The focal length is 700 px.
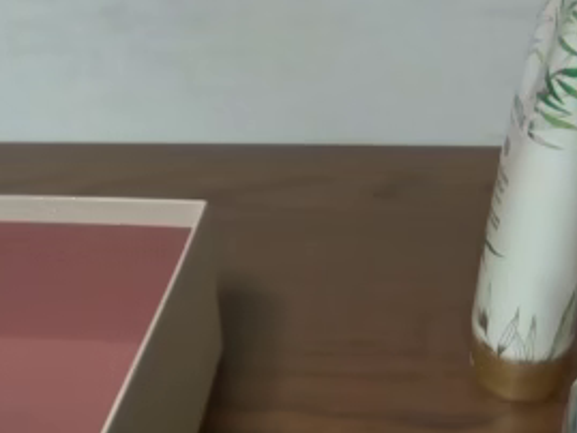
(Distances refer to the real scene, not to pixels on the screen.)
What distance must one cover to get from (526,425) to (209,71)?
0.394m

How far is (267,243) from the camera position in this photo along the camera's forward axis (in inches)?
18.79

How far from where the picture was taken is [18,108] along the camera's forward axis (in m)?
0.637

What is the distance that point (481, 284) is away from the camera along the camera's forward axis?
32.8 centimetres

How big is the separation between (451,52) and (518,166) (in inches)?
11.75

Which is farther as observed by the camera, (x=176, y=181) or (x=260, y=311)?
(x=176, y=181)

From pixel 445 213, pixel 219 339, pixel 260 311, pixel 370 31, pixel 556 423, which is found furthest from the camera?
pixel 370 31

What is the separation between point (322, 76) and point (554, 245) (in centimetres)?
33.0

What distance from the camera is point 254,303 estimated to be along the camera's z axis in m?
0.418

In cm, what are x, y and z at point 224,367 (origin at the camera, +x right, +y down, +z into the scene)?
(-3.4, 8.0, 36.8)

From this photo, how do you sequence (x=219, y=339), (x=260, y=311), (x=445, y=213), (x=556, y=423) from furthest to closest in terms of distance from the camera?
1. (x=445, y=213)
2. (x=260, y=311)
3. (x=219, y=339)
4. (x=556, y=423)

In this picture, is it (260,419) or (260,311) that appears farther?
(260,311)

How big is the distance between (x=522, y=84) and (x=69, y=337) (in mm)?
269

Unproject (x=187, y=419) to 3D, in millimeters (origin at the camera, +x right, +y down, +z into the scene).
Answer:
(-44, 89, 304)

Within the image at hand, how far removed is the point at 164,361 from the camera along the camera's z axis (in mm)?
269

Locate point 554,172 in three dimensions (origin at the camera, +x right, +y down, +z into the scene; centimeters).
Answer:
(10.7, -1.7, 27.8)

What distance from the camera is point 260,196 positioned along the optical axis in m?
0.539

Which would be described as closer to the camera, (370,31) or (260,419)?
(260,419)

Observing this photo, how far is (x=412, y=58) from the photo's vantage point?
56.9 cm

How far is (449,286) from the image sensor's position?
425 millimetres

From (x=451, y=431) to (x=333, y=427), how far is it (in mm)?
55

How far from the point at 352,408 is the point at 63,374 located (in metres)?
0.152

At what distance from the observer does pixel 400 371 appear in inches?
14.12
